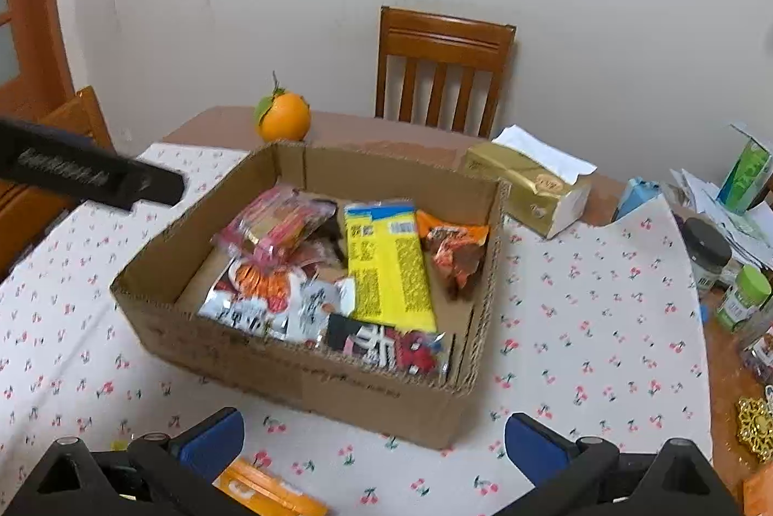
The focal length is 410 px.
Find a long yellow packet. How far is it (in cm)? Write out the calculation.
Position in the image: (385, 257)
Edge pixels: (349, 271), (423, 265)
Apparent size = √((423 - 349)² + (271 - 265)²) = 74 px
Actual size ≈ 6.1 cm
Depth = focal length · actual size / apparent size = 410 · 6.1 / 74 = 33.8 cm
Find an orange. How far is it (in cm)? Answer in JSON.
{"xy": [281, 113], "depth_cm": 49.8}
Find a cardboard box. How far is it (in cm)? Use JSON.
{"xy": [160, 291], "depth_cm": 30.2}
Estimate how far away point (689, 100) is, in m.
0.830
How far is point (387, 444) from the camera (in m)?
0.271
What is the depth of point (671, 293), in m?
0.353
